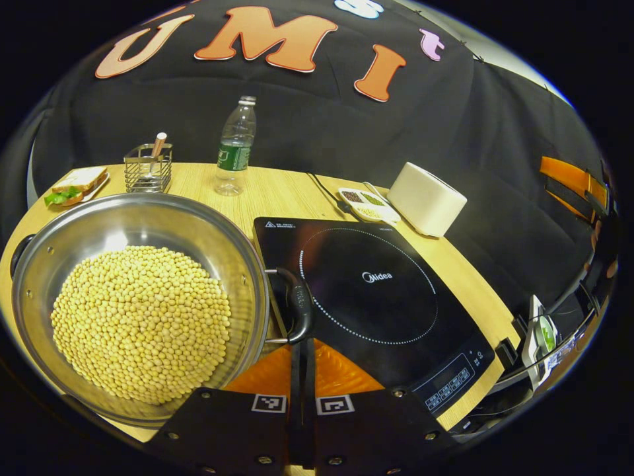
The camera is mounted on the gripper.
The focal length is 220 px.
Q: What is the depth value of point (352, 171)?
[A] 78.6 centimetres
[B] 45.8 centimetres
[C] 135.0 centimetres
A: A
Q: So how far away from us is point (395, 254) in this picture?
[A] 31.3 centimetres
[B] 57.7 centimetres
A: A
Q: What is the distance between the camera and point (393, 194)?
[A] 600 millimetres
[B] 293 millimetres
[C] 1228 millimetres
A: A
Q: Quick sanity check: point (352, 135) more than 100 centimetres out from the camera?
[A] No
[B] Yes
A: A
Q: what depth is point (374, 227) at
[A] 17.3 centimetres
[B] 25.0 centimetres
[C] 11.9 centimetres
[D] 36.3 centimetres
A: D
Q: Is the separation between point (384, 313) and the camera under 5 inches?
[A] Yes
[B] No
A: B
